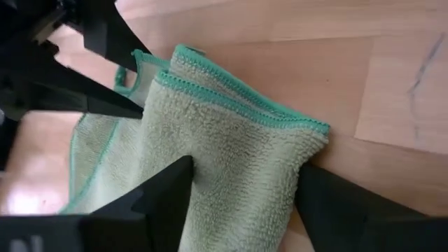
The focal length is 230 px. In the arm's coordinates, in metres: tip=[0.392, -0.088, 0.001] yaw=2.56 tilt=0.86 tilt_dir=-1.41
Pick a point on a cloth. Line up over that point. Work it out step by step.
Cloth: pixel (249, 139)
Going straight down, the gripper lands at: (245, 163)
Gap right in the image ≈ 0.004 m
Gap up in the image ≈ 0.011 m
Image right, in the arm's axes = (cos(yaw), sin(yaw)) = (cos(2.56), sin(2.56)) = (-0.836, 0.549)
Image up, in the arm's axes = (-sin(yaw), cos(yaw)) = (-0.549, -0.836)
Move = gap right × image right + gap up × image up = 0.004 × (-0.836, 0.549) + 0.011 × (-0.549, -0.836) = (-0.009, -0.007) m
New position = tip + move = (0.392, -0.088) + (-0.009, -0.007) = (0.383, -0.095) m
Length of the move = √((-0.009)² + (-0.007)²) = 0.011 m
Lined up before the move (within 0.02 m)? 0.011 < 0.02, so yes
